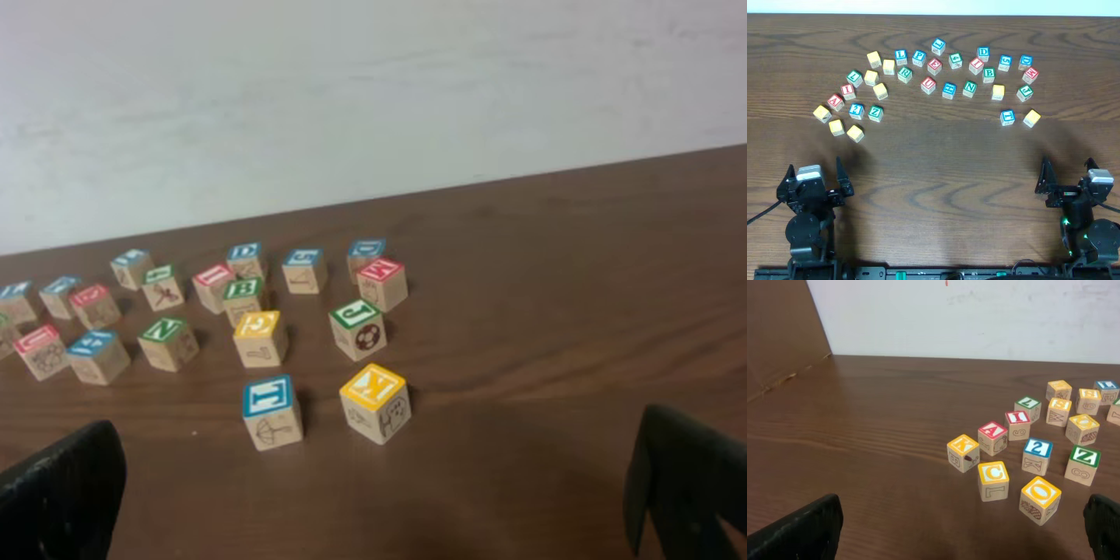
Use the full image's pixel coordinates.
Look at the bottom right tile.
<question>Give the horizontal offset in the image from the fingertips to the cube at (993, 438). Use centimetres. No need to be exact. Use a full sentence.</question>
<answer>For the fingers to line up with the cube at (993, 438), the hand should shift 4 cm to the right.</answer>
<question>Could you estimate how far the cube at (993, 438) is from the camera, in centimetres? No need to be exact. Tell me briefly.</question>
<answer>The depth of the cube at (993, 438) is 32 cm.</answer>
